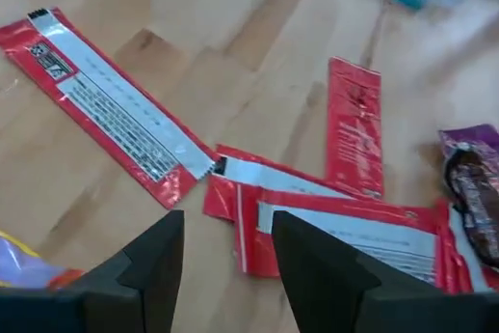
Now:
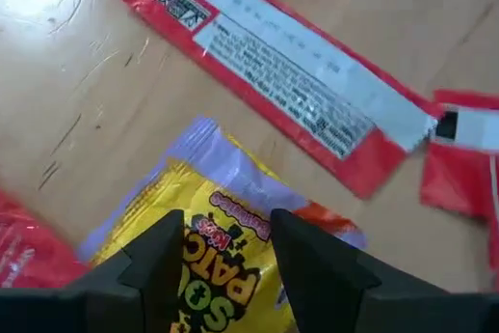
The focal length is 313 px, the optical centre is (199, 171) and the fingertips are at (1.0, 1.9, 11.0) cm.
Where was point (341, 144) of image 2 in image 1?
[156, 172]
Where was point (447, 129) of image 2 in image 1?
[220, 168]
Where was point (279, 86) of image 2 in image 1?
[118, 129]
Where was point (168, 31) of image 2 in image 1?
[36, 76]
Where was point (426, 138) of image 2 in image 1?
[209, 172]
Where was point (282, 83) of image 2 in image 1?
[120, 127]
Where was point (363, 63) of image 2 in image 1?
[175, 121]
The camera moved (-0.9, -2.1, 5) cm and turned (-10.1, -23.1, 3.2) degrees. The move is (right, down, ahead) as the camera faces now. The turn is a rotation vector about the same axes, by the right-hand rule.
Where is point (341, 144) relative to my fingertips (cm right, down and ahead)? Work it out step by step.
In image 1: (156, 172)
Lens distortion: small
Without the rotation = (156, 172) rotated by (10.1, 23.1, -3.2) degrees = (284, 114)
Parallax in x = 284 − 341 = -57 px
Pixels from centre = 284 − 199 = 85 px
Depth = (focal length × move right − pixels from centre × move ahead) ÷ parallax = (313 × (-0.9) − 85 × 5) ÷ (-57) = (-281.7 − 425) ÷ (-57) = -706.7 ÷ (-57) = 12.4 cm
Right of the camera = (x − centre x) × depth ÷ focal length = (341 − 199) × 12.4 ÷ 313 = 5.6 cm
Down from the camera = (y − centre y) × depth ÷ focal length = (144 − 171) × 12.4 ÷ 313 = -1.1 cm
Offset = (right, down, depth) − fingertips = (5.6, -1.1, 12.4) − (1.0, 1.9, 11.0) = (4.6, -3.0, 1.4) cm
Between the fingers? no
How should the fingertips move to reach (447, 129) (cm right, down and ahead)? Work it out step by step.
In image 1: (220, 168)
Lens distortion: small
Without the rotation = (220, 168) rotated by (10.1, 23.1, -3.2) degrees = (358, 102)
Parallax in x = 358 − 447 = -89 px
Pixels from centre = 358 − 199 = 159 px
Depth = (focal length × move right − pixels from centre × move ahead) ÷ parallax = (313 × (-0.9) − 159 × 5) ÷ (-89) = (-281.7 − 795) ÷ (-89) = -1076.7 ÷ (-89) = 12.1 cm
Right of the camera = (x − centre x) × depth ÷ focal length = (447 − 199) × 12.1 ÷ 313 = 9.6 cm
Down from the camera = (y − centre y) × depth ÷ focal length = (129 − 171) × 12.1 ÷ 313 = -1.6 cm
Offset = (right, down, depth) − fingertips = (9.6, -1.6, 12.1) − (1.0, 1.9, 11.0) = (8.6, -3.5, 1.1) cm
Between the fingers? no
